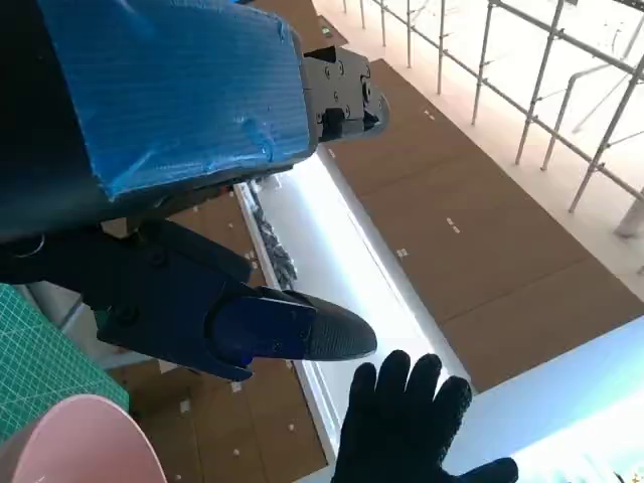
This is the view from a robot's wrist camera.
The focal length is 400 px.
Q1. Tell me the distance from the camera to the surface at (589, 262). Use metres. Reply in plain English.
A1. Looks like 1.94 m.

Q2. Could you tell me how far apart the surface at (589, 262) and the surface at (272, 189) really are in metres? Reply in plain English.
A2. Around 2.29 m.

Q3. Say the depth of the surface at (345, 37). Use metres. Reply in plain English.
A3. That's 4.34 m.

